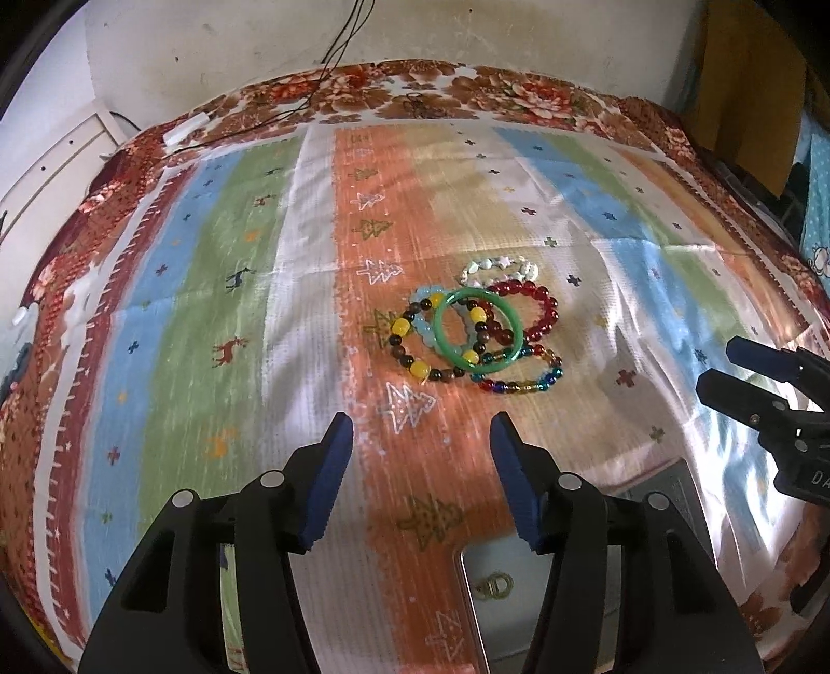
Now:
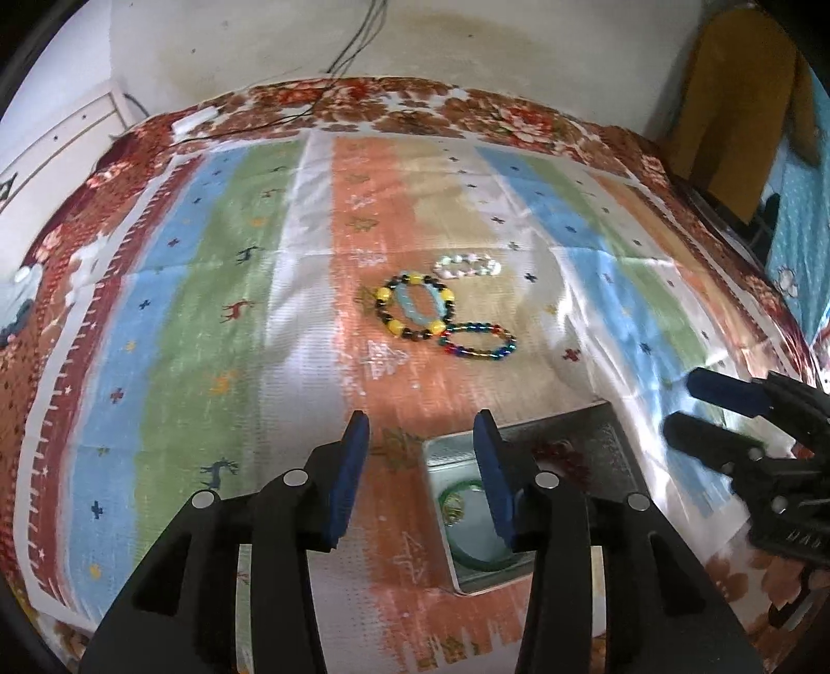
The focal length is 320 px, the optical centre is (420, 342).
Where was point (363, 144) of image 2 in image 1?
[367, 134]
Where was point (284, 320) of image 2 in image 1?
[282, 362]
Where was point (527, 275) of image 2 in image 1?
[569, 278]
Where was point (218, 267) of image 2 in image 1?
[208, 297]
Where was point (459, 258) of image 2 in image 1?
[489, 263]
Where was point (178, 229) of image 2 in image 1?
[167, 254]
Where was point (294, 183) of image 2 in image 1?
[291, 185]
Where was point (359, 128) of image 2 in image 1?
[361, 117]
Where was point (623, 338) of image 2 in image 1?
[677, 347]
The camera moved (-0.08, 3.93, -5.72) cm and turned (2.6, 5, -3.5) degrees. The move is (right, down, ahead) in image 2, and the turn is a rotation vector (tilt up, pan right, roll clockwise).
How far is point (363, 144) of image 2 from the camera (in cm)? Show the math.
In image 1: (367, 134)
Lens distortion: too large to triangulate
Depth by eye ≈ 54.8 cm
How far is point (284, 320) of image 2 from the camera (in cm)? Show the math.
In image 1: (282, 362)
Lens distortion: too large to triangulate
Depth by eye ≈ 28.0 cm
